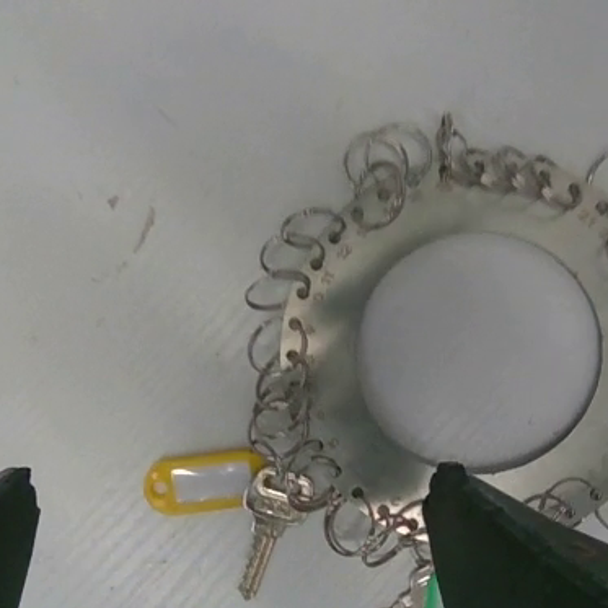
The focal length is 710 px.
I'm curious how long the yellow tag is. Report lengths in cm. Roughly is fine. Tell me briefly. Roughly 4cm at its longest.
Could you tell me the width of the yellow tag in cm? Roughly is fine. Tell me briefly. roughly 2cm
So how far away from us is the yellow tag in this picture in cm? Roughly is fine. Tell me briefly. Roughly 27cm from the viewpoint.
